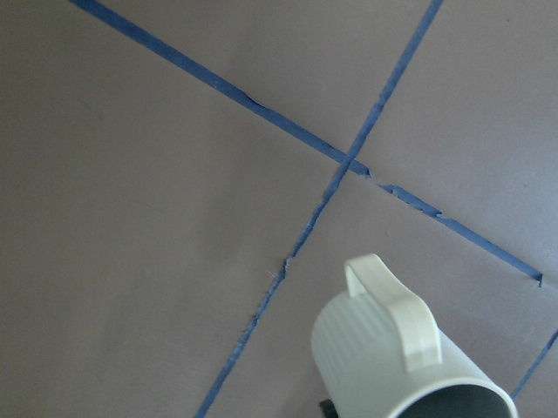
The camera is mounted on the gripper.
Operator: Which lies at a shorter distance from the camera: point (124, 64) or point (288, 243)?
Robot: The nearer one is point (124, 64).
